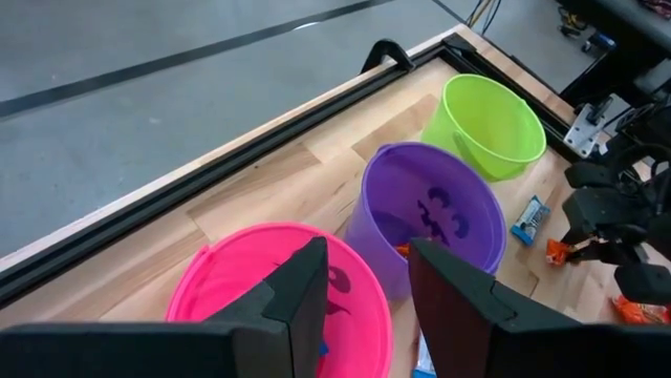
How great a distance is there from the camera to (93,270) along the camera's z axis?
30.5cm

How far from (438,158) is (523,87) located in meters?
0.48

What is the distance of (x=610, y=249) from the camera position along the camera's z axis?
15.97 inches

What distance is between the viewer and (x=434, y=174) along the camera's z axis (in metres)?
0.37

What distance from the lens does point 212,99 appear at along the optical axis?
5.043 ft

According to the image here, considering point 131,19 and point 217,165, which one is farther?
point 131,19

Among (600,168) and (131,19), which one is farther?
(131,19)

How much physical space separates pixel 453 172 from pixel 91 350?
359mm

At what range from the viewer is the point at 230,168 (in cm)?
38.5

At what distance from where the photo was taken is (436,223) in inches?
15.75

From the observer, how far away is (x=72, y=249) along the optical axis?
0.967ft

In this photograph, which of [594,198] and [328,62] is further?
[328,62]

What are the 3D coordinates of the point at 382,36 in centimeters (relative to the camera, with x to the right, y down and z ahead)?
(29.0, -103.5, 224.8)

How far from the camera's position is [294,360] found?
6.1 centimetres

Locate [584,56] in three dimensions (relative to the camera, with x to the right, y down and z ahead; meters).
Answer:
(2.299, -1.269, 3.138)

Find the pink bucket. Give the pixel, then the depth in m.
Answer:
(240, 273), 0.283 m

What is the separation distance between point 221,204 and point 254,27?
183.3 cm

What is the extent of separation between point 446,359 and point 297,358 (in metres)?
0.04
